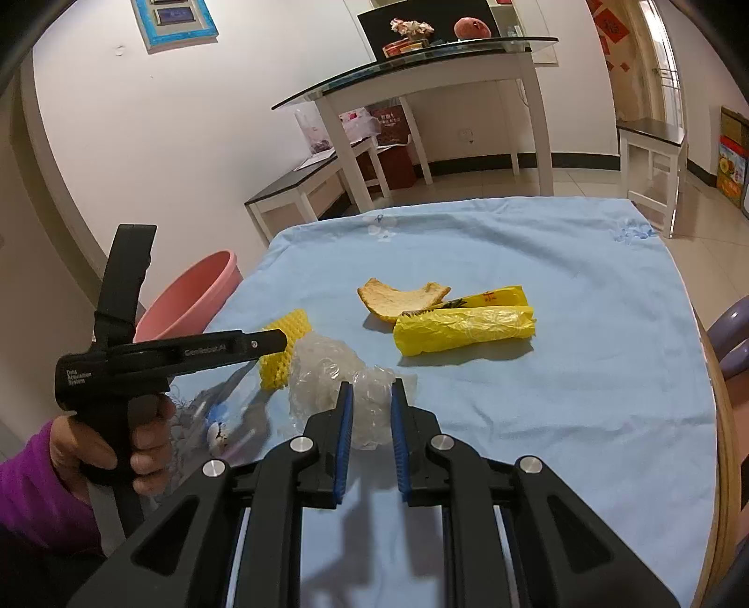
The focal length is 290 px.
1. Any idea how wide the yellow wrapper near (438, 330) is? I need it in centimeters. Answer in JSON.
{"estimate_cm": 2.3}
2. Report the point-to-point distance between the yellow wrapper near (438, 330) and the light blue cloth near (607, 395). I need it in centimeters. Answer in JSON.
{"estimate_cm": 11.5}
